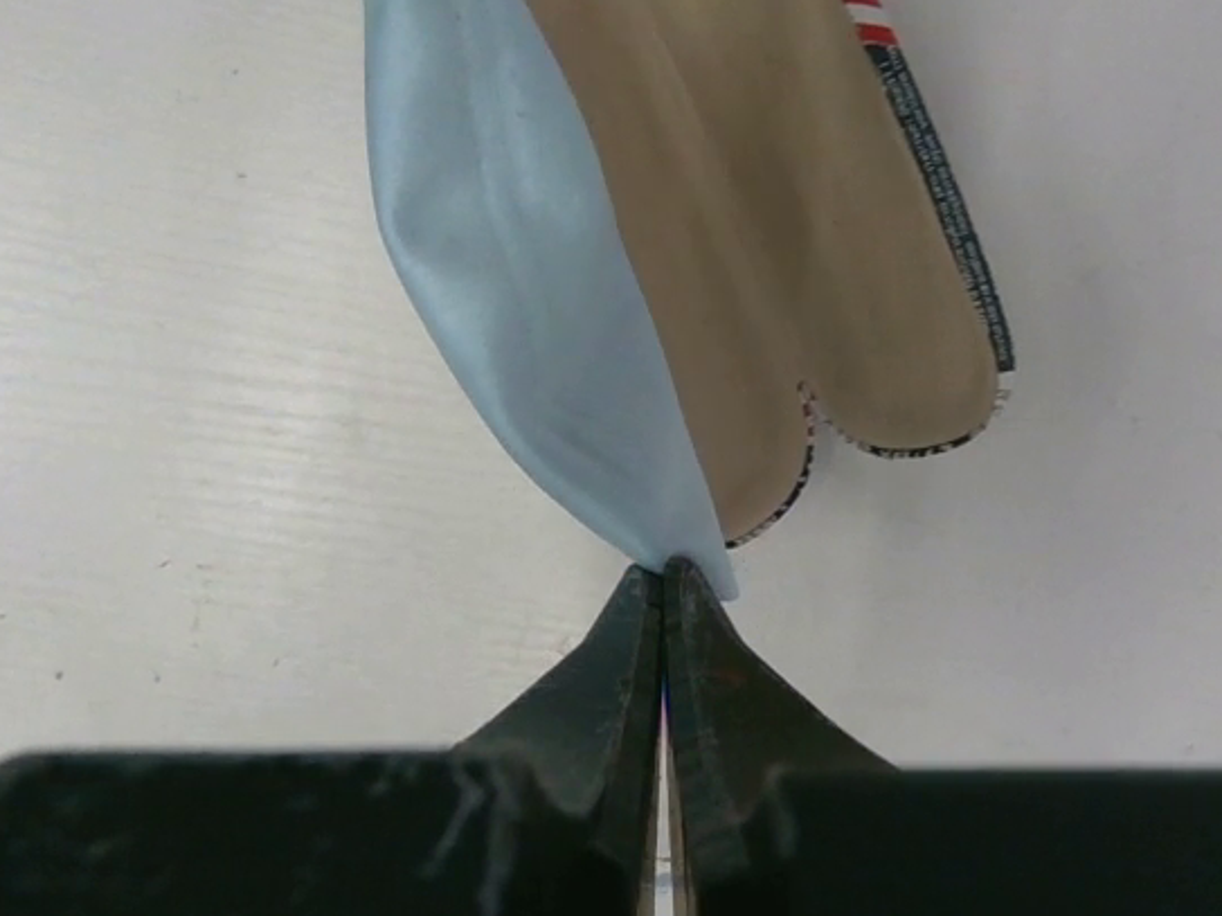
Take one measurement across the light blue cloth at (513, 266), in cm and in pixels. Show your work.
Physical size ≈ 3.3 cm
Opposite edges: (412, 301), (614, 232)
Size in the image = sqrt((614 - 412)^2 + (301 - 232)^2) = 213 px
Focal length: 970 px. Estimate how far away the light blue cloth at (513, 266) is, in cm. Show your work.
Distance = focal length * physical size / size in the image = 970 * 3.3 / 213 = 15.0 cm
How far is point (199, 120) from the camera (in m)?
0.244
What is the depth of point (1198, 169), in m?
0.243
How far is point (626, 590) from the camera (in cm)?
12.7
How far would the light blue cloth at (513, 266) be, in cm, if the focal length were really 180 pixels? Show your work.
Distance = focal length * physical size / size in the image = 180 * 3.3 / 213 = 2.8 cm
